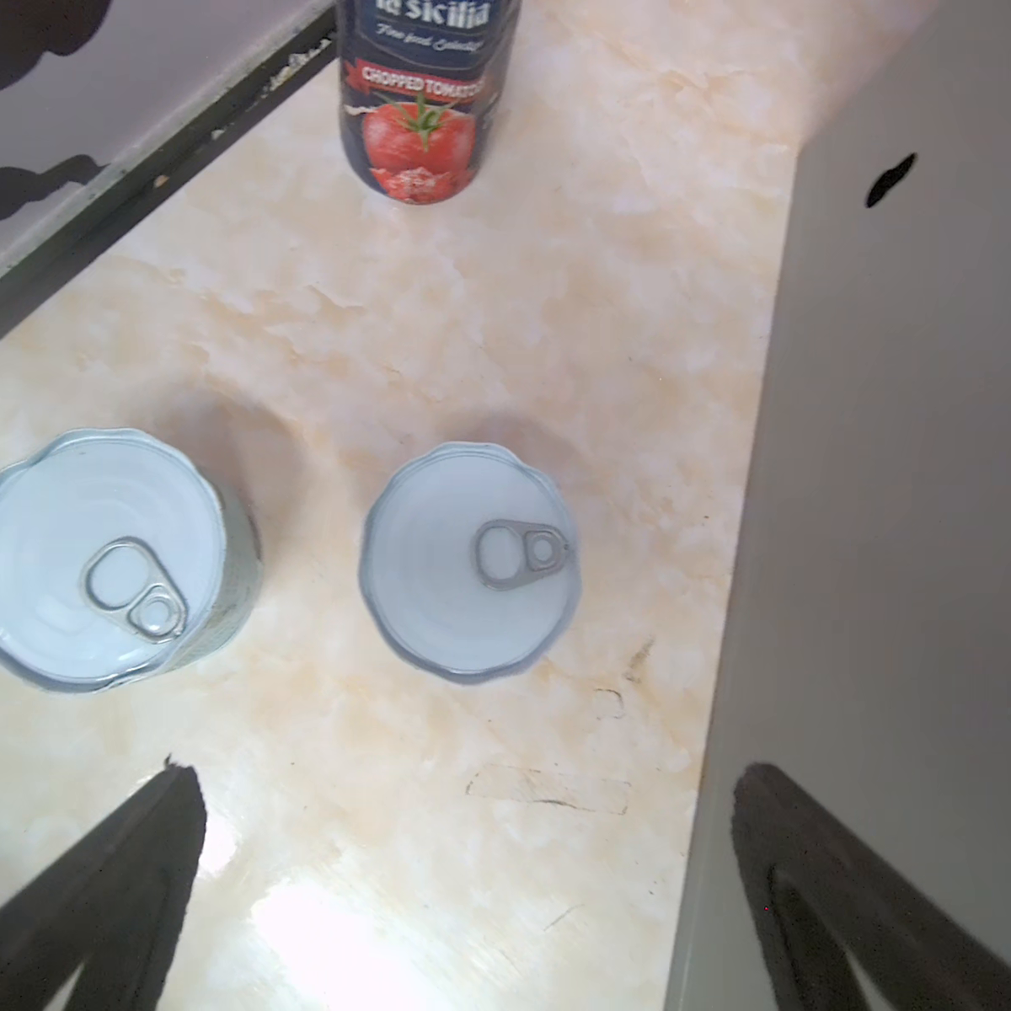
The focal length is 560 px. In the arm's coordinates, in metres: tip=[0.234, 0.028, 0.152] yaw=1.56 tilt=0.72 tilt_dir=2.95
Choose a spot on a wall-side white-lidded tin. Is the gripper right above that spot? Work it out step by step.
Wall-side white-lidded tin: pixel (92, 561)
Where the gripper would land: (402, 700)
Gap right in the picture ~ -0.097 m
Gap up in the picture ~ 0.045 m
Picture right, in the arm's axes = (cos(yaw), sin(yaw)) = (cos(1.56), sin(1.56)) = (0.011, 1.000)
Picture up, in the arm's axes = (-sin(yaw), cos(yaw)) = (-1.000, 0.011)
Move = gap right * picture right + gap up * picture up = -0.097 * (0.011, 1.000) + 0.045 * (-1.000, 0.011) = (-0.046, -0.097) m
Target = tip + move = (0.234, 0.028) + (-0.046, -0.097) = (0.188, -0.069) m
Distance to move = sqrt((-0.046)**2 + (-0.097)**2) = 0.107 m
Lined up (within 0.02 m)? 0.107 >= 0.02, so no
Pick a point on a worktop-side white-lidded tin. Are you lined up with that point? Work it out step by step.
Worktop-side white-lidded tin: pixel (471, 561)
Where the gripper would land: (402, 700)
Gap right in the picture ~ 0.017 m
Gap up in the picture ~ 0.047 m
Picture right, in the arm's axes = (cos(yaw), sin(yaw)) = (cos(1.56), sin(1.56)) = (0.011, 1.000)
Picture up, in the arm's axes = (-sin(yaw), cos(yaw)) = (-1.000, 0.011)
Move = gap right * picture right + gap up * picture up = 0.017 * (0.011, 1.000) + 0.047 * (-1.000, 0.011) = (-0.047, 0.018) m
Target = tip + move = (0.234, 0.028) + (-0.047, 0.018) = (0.187, 0.046) m
Distance to move = sqrt((-0.047)**2 + 0.018**2) = 0.050 m
Lined up (within 0.02 m)? 0.050 >= 0.02, so no
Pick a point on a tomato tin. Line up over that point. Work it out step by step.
Tomato tin: pixel (420, 95)
Where the gripper would land: (402, 700)
Gap right in the picture ~ -0.002 m
Gap up in the picture ~ 0.213 m
Picture right, in the arm's axes = (cos(yaw), sin(yaw)) = (cos(1.56), sin(1.56)) = (0.011, 1.000)
Picture up, in the arm's axes = (-sin(yaw), cos(yaw)) = (-1.000, 0.011)
Move = gap right * picture right + gap up * picture up = -0.002 * (0.011, 1.000) + 0.213 * (-1.000, 0.011) = (-0.213, 0.000) m
Target = tip + move = (0.234, 0.028) + (-0.213, 0.000) = (0.021, 0.028) m
Distance to move = sqrt((-0.213)**2 + 0.000**2) = 0.213 m
Lined up already (within 0.02 m)? 0.213 >= 0.02, so no
